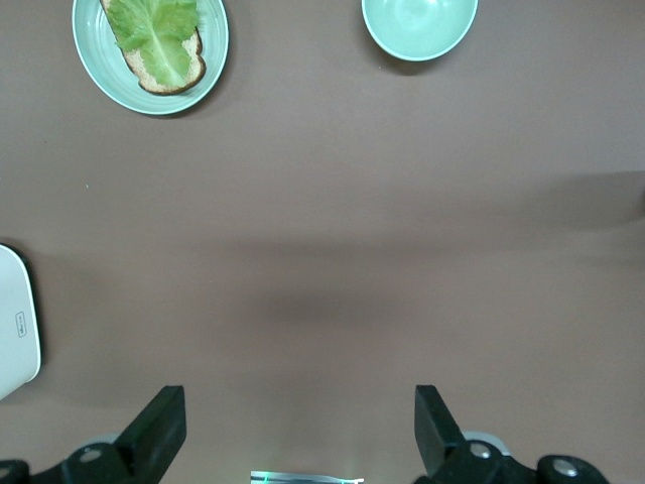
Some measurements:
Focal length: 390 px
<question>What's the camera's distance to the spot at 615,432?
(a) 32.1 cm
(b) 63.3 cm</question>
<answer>b</answer>
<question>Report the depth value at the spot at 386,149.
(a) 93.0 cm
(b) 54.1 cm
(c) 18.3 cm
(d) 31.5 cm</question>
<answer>b</answer>
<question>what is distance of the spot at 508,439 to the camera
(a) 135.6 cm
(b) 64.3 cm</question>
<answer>b</answer>
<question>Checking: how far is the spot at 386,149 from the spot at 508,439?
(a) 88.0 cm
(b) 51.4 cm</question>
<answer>b</answer>
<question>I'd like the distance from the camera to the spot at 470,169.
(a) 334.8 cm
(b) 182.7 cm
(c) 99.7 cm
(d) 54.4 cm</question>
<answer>d</answer>
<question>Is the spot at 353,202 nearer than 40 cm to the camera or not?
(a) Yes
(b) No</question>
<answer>b</answer>
